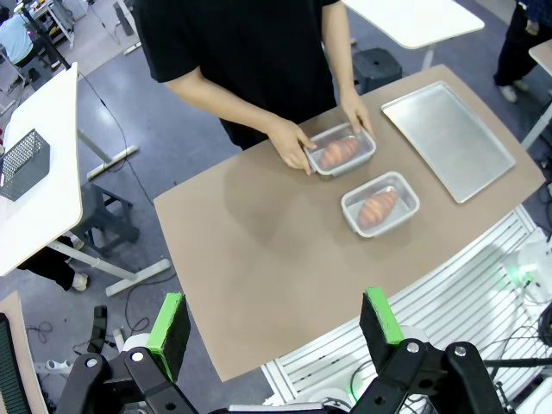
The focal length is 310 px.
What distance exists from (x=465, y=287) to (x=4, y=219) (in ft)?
6.296

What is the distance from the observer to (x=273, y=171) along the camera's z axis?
3.053 feet

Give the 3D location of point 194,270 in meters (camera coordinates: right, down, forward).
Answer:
(-0.228, 0.164, 0.847)

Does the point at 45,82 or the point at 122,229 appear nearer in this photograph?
the point at 122,229

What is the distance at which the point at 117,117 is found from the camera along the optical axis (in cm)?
244.2

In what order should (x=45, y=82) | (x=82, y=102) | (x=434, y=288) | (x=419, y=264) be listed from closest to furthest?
(x=419, y=264) < (x=434, y=288) < (x=82, y=102) < (x=45, y=82)

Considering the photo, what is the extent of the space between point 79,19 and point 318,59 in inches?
207.86

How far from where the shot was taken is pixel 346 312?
29.25 inches

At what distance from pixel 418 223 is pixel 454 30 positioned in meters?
1.019

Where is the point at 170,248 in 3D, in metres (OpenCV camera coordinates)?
(-0.310, 0.109, 0.882)

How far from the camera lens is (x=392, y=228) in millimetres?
807

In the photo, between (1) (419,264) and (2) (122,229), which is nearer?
(1) (419,264)

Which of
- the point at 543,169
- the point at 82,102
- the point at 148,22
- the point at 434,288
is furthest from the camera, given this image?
the point at 82,102

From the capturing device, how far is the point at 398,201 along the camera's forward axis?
83.3 cm

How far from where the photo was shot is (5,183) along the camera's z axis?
1.051m

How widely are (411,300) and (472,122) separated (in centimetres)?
63.5

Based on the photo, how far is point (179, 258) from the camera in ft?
2.844

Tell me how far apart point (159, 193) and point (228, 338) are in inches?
60.16

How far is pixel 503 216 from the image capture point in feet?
2.499

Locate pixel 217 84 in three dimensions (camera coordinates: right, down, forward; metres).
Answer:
(-0.162, -0.355, 0.814)

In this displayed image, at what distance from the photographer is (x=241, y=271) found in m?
0.825

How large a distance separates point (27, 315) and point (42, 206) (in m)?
1.545

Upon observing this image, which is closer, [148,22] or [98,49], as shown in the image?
[148,22]
